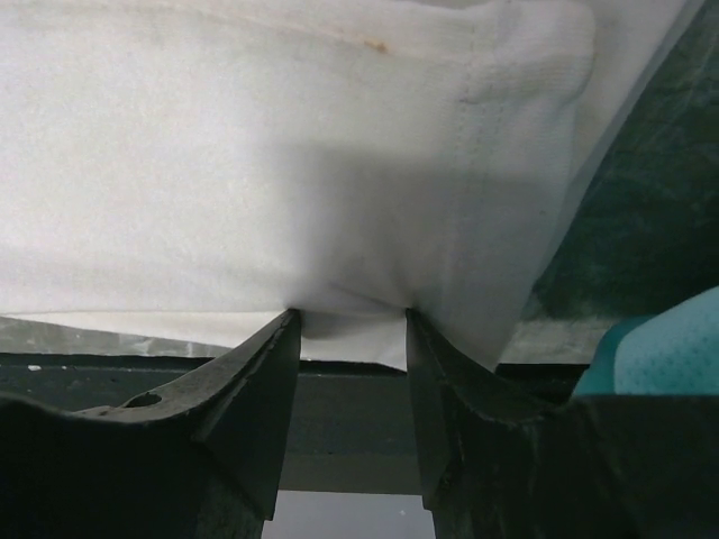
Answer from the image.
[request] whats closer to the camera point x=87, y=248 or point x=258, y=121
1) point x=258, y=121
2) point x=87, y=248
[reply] 1
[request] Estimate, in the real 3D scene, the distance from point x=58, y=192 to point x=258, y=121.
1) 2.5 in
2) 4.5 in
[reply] 1
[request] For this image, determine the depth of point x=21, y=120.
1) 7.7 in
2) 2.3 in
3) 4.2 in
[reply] 3
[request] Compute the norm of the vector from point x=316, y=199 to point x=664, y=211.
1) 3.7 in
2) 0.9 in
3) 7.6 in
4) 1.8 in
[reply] 1
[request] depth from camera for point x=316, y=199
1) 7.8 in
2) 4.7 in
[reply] 2
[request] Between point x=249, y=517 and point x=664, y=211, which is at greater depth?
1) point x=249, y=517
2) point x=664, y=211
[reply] 2
